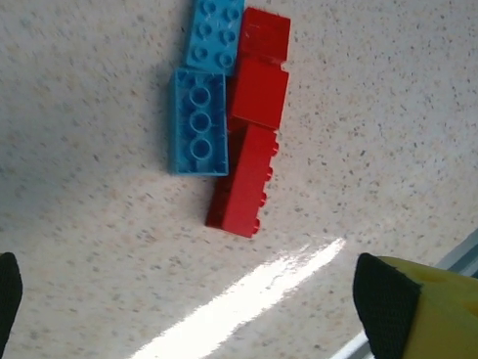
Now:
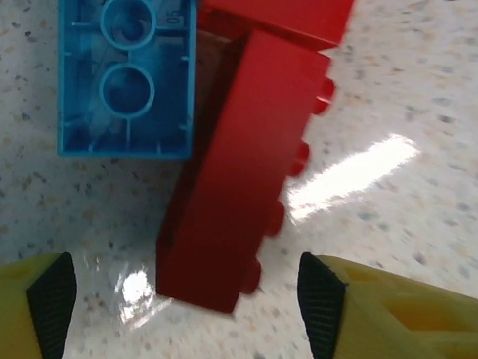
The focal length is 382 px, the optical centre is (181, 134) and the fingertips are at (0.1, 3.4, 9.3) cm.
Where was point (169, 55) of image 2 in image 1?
[215, 135]
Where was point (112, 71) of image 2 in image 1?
[196, 141]
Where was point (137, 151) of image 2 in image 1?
[206, 172]
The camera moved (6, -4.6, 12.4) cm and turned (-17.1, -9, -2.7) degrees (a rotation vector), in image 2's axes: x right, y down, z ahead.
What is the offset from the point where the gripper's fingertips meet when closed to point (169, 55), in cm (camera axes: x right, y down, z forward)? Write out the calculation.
Match in image 1: (215, 135)
Lens distortion: small
With the camera's turn undone = (215, 135) rotated by (17.1, 9, 2.7) degrees = (283, 19)
Disparity in x = 283 - 169 = 114 px
Pixels from centre = 283 - 181 = 102 px
Depth = (focal length · move right - pixels from centre · move ahead) / disparity = (382 · 6 - 102 · 12.4) / 114 = (2292 - 1264.8) / 114 = 1027.2 / 114 = 9.0 cm
Right of the camera = (x - centre x) · depth / focal length = (169 - 181) · 9.0 / 382 = -0.3 cm
Down from the camera = (y - centre y) · depth / focal length = (55 - 134) · 9.0 / 382 = -1.9 cm
Offset = (right, down, depth) - fingertips = (-0.3, -1.9, 9.0) - (0.1, 3.4, 9.3) = (-0.4, -5.3, -0.3) cm
Would closing now pinch that exact spot? no
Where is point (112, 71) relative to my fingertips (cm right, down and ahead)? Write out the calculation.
Match in image 1: (196, 141)
Lens distortion: small
With the camera's turn undone = (196, 141) rotated by (17.1, 9, 2.7) degrees = (262, 25)
Disparity in x = 262 - 112 = 150 px
Pixels from centre = 262 - 181 = 81 px
Depth = (focal length · move right - pixels from centre · move ahead) / disparity = (382 · 6 - 81 · 12.4) / 150 = (2292 - 1004.4) / 150 = 1287.6 / 150 = 8.6 cm
Right of the camera = (x - centre x) · depth / focal length = (112 - 181) · 8.6 / 382 = -1.6 cm
Down from the camera = (y - centre y) · depth / focal length = (71 - 134) · 8.6 / 382 = -1.4 cm
Offset = (right, down, depth) - fingertips = (-1.6, -1.4, 8.6) - (0.1, 3.4, 9.3) = (-1.7, -4.8, -0.7) cm
Would closing now pinch that exact spot? no
